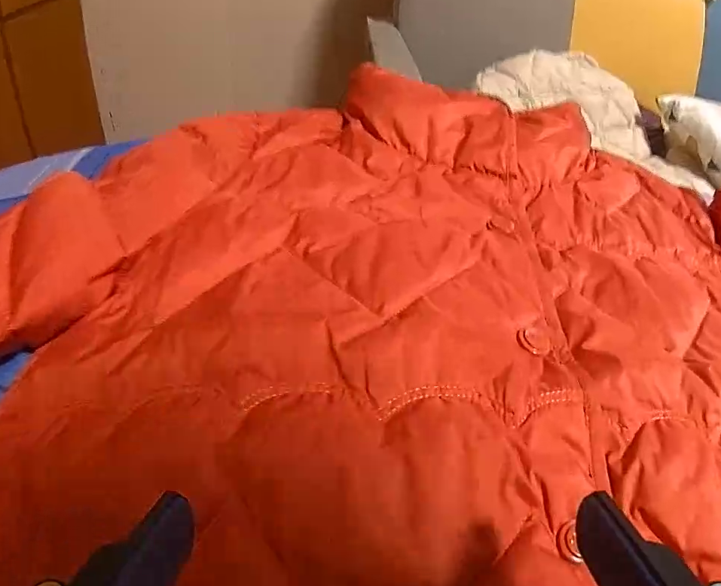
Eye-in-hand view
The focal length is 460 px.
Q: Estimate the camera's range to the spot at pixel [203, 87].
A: 1293 mm.
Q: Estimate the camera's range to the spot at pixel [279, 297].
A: 197 mm.
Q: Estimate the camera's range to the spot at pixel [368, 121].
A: 339 mm.
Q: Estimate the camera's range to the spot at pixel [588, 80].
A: 778 mm.
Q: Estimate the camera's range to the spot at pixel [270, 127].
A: 336 mm.
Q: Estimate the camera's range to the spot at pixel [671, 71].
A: 879 mm.
